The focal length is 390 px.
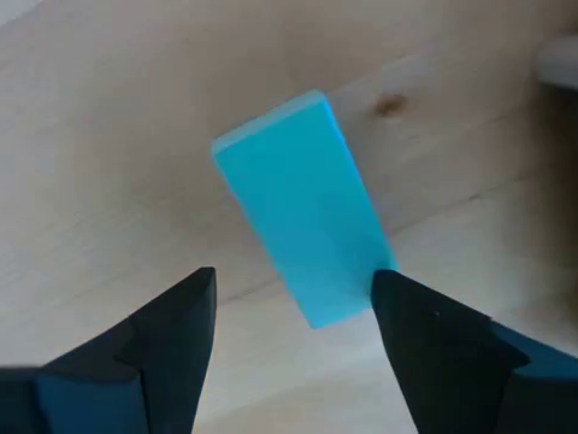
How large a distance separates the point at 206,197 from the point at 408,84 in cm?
6.3

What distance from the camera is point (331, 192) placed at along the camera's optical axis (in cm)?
10.0

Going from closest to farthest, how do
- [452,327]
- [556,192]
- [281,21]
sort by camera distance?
[452,327] → [281,21] → [556,192]

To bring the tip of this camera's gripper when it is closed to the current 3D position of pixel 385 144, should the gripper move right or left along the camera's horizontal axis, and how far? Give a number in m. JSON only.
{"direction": "right", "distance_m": 0.024}

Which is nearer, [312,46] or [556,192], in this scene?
[312,46]

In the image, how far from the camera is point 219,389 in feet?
0.494

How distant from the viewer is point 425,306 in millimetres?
84

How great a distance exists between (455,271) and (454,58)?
0.067 meters

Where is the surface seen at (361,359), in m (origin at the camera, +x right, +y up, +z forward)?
(0.027, -0.053, 0.148)

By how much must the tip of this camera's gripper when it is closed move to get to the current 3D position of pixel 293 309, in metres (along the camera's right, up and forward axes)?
(-0.002, -0.013, 0.025)

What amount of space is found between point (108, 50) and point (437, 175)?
0.096 m

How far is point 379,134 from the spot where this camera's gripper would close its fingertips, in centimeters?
4.6

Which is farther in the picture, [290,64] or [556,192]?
[556,192]

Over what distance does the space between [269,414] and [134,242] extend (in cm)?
9.2

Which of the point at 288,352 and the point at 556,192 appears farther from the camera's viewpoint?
the point at 288,352

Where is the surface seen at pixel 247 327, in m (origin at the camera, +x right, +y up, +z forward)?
(-0.015, -0.039, 0.137)

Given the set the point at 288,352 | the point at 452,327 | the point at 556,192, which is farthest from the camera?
the point at 288,352

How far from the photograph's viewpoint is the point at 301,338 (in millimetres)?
141

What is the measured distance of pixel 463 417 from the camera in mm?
73

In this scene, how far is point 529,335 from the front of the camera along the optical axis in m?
0.148

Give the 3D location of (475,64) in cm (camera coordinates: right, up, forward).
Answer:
(4.8, 4.0, 10.4)

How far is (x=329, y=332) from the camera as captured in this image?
141mm

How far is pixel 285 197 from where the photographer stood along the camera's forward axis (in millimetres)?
99

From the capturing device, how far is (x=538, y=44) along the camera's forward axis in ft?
0.339

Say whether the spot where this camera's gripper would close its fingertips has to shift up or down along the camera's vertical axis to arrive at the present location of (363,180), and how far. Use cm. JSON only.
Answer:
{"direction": "up", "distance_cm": 2.9}

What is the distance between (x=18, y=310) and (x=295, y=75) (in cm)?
11.9

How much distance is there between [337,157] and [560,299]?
0.343 ft
